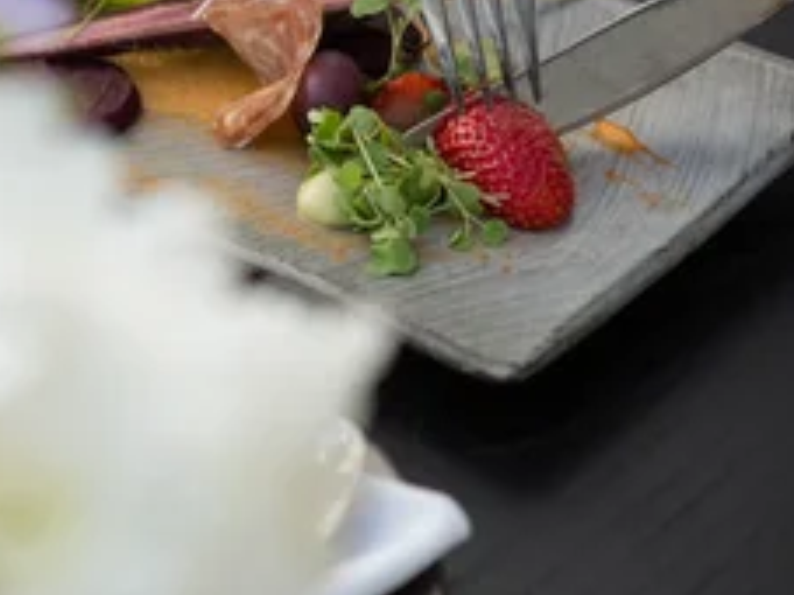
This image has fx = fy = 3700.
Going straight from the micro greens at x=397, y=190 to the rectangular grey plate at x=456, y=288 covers 3.2cm.
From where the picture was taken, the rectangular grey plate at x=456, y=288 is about 77.8cm away.
